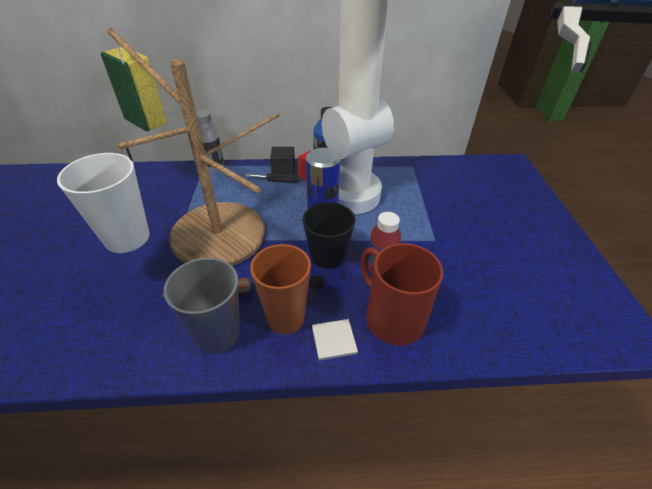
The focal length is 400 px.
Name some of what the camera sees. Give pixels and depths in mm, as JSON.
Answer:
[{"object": "can", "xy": [323, 176], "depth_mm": 600}, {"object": "screwdriver", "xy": [278, 178], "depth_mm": 769}, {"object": "cup", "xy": [328, 224], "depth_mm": 632}]

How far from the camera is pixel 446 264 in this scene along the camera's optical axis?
63.1 cm

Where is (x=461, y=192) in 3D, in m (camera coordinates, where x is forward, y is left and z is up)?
(0.765, -0.262, 0.100)

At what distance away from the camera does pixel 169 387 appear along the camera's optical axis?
480 mm

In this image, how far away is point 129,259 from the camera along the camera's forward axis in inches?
24.71

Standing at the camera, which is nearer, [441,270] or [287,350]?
[441,270]

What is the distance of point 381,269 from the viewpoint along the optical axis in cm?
52.1

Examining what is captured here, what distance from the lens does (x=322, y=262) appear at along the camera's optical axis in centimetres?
60.8

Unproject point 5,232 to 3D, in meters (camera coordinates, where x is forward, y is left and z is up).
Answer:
(0.667, 0.540, 0.020)

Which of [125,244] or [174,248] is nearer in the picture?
[125,244]

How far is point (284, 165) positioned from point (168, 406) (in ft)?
2.76

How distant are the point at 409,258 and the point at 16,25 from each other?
1.03 m

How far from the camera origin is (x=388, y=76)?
1.03 metres

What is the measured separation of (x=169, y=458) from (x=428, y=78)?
123.0 cm

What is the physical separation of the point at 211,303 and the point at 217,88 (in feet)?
2.31

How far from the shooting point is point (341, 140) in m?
0.62

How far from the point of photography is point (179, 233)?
651 millimetres

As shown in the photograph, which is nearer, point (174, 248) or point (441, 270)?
point (441, 270)
